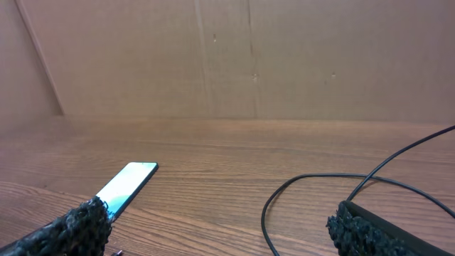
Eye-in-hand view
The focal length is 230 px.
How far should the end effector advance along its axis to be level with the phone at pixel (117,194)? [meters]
About 0.250m along the axis.
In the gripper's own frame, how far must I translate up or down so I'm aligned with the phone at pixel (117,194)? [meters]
Move the gripper 0.208m down.
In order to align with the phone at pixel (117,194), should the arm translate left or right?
For the phone at pixel (117,194), it's left.
